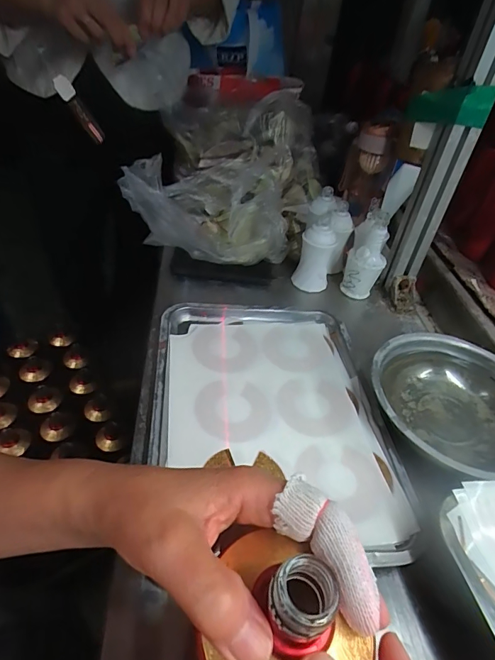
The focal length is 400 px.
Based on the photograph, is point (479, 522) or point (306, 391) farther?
point (306, 391)

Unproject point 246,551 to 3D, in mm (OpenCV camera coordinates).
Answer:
(-1, 107, 194)

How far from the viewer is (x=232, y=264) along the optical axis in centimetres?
63.7

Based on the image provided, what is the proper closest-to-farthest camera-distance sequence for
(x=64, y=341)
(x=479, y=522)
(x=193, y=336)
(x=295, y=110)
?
1. (x=479, y=522)
2. (x=193, y=336)
3. (x=295, y=110)
4. (x=64, y=341)

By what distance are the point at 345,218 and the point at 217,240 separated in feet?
0.719

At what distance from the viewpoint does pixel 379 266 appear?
2.031ft

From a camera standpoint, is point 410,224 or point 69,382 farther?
point 69,382

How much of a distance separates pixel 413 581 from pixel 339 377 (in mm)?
228

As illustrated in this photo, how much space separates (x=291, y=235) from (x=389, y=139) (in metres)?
0.212

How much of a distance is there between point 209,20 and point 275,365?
76.5 cm

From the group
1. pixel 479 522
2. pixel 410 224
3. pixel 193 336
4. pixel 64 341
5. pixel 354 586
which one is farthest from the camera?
pixel 64 341

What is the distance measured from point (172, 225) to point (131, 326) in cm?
74.9

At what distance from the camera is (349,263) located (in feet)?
2.103

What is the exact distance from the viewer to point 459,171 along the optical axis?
0.555 meters

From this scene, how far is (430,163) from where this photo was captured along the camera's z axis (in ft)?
1.834

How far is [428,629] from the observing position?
1.055 ft

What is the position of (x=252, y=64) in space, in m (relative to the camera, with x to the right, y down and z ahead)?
(0.013, -0.627, 0.945)

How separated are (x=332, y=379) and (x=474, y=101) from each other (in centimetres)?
38.8

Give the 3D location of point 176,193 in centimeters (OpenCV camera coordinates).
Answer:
(-13.0, -25.2, 73.7)

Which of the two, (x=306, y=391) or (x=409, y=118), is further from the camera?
(x=409, y=118)

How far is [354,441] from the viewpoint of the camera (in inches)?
17.30

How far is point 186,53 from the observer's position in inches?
35.26

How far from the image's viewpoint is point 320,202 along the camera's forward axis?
71.1 centimetres
